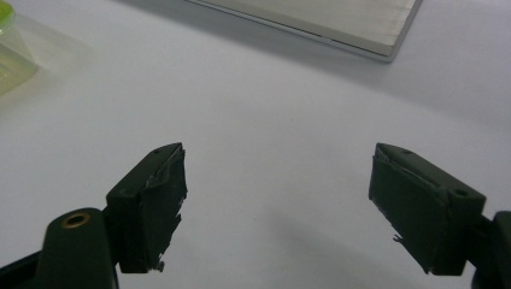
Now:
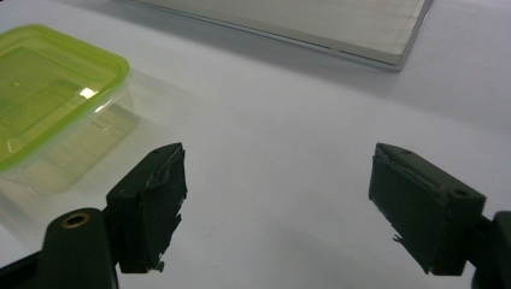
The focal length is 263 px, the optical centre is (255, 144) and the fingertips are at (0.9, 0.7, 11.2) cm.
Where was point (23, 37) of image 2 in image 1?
out of view
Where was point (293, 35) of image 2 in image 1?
[284, 21]
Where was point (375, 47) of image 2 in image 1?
[367, 37]
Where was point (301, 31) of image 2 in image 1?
[293, 17]
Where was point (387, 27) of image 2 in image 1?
[380, 16]
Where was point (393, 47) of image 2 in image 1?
[385, 37]
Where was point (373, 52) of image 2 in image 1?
[364, 42]
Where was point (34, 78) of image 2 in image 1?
out of view
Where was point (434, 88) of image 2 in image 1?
[425, 81]
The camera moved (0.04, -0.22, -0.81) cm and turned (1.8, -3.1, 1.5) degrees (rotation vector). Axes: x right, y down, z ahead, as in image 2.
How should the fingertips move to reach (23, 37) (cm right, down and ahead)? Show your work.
In image 1: out of view, so can't triangulate
Estimated depth ≈ 21.5 cm
Right of the camera = (x - centre x) · depth / focal length = (23 - 255) · 21.5 / 263 = -19.0 cm
Down from the camera = (y - centre y) · depth / focal length = (37 - 144) · 21.5 / 263 = -8.7 cm
From the fingertips = (right, down, depth) - fingertips = (-19.0, -8.7, 21.5) - (0.9, 0.7, 11.2) = (-19.9, -9.4, 10.3) cm
If I closed now, would that point be between the fingertips? no
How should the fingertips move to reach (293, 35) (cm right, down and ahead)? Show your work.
In image 1: (284, 21)
Lens distortion: small
With the camera's turn undone = (284, 21) rotated by (-1.8, 3.1, -1.5) degrees = (295, 29)
Parallax in y = 29 - 35 = -6 px, too small to triangulate
Estimated depth ≈ 25.5 cm
Right of the camera = (x - centre x) · depth / focal length = (293 - 255) · 25.5 / 263 = 3.7 cm
Down from the camera = (y - centre y) · depth / focal length = (35 - 144) · 25.5 / 263 = -10.6 cm
From the fingertips = (right, down, depth) - fingertips = (3.7, -10.6, 25.5) - (0.9, 0.7, 11.2) = (2.8, -11.3, 14.3) cm
If I closed now, would that point be between the fingertips? no
